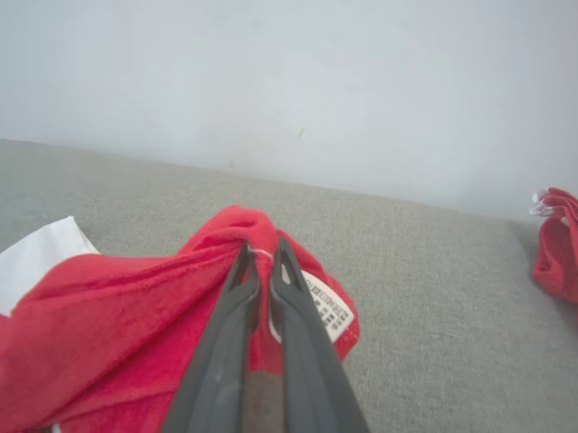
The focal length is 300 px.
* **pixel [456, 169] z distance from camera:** 421 mm
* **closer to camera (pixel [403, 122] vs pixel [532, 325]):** pixel [532, 325]
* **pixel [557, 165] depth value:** 385 mm
